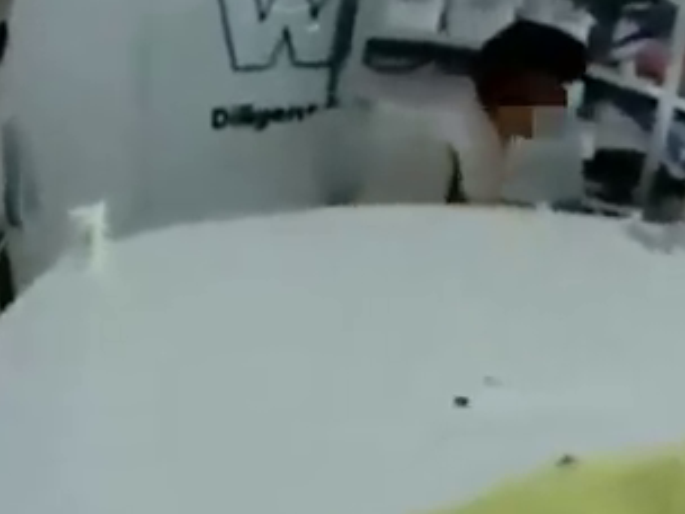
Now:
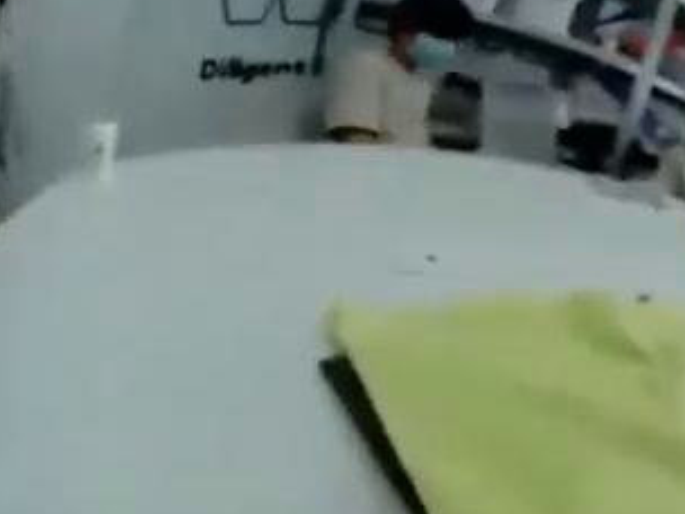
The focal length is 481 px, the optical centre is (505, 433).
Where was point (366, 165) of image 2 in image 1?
[391, 238]
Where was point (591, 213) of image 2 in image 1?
[638, 280]
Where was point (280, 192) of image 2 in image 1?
[282, 292]
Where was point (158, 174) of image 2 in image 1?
[152, 262]
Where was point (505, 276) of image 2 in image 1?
[556, 417]
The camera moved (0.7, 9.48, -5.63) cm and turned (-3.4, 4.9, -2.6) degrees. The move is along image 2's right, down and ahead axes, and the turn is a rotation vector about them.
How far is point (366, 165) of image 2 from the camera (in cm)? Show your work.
In image 1: (391, 238)
Lens distortion: too large to triangulate
Depth by eye ≈ 59.9 cm
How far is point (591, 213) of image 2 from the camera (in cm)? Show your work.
In image 1: (638, 280)
Lens distortion: too large to triangulate
Depth by eye ≈ 64.4 cm
